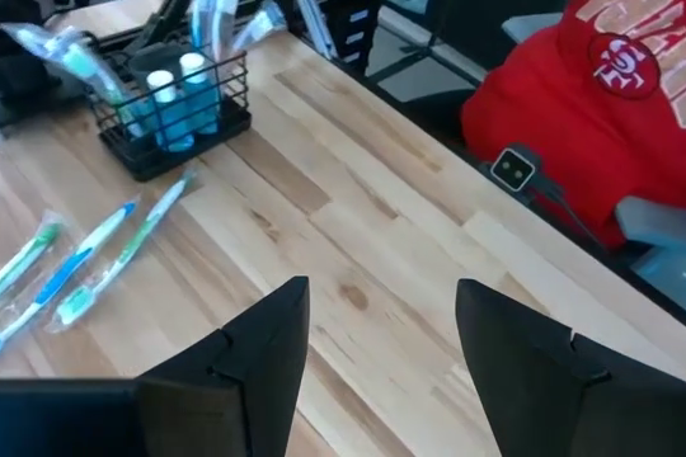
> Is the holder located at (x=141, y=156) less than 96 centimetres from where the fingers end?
Yes
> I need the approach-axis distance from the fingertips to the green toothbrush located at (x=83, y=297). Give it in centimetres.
20.5
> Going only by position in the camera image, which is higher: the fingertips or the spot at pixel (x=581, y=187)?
The spot at pixel (x=581, y=187)
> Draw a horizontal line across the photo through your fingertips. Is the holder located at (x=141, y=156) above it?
Yes
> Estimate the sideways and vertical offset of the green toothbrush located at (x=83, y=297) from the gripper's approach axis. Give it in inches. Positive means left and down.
(+9.2, +4.4)
